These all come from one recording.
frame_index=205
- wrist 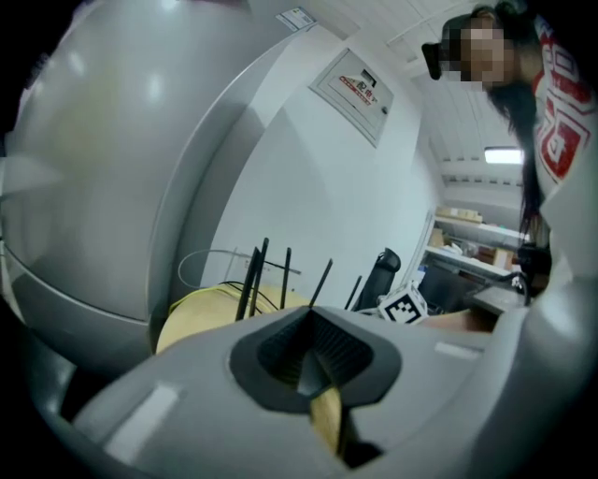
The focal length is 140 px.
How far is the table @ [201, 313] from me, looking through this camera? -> ~0.253 m
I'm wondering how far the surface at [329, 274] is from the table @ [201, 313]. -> ~0.569 m
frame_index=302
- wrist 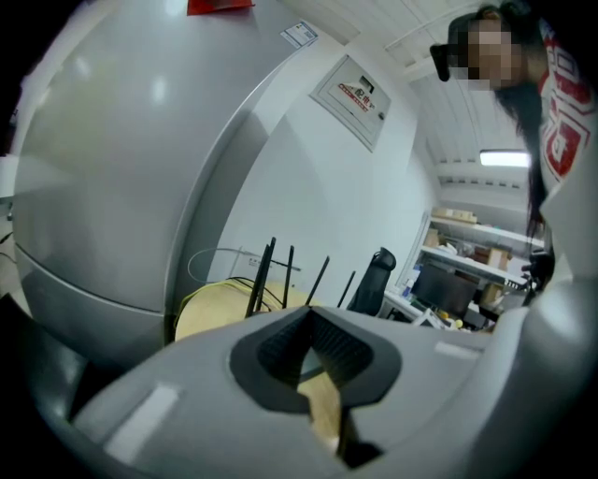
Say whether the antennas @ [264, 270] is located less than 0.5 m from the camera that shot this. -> yes
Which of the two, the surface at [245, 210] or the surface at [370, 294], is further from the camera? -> the surface at [370, 294]
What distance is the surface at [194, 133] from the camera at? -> ~0.168 m
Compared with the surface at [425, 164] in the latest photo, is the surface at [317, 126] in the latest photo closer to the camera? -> yes
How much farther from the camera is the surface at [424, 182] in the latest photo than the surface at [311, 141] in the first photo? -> 0.838 m
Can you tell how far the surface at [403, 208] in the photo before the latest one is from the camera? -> ~1.135 m
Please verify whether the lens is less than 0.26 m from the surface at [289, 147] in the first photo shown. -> no
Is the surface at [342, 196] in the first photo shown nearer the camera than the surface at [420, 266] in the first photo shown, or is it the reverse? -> the surface at [342, 196] in the first photo shown
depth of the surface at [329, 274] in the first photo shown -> ~0.691 m
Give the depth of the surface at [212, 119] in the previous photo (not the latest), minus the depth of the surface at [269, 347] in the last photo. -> 0.127 m
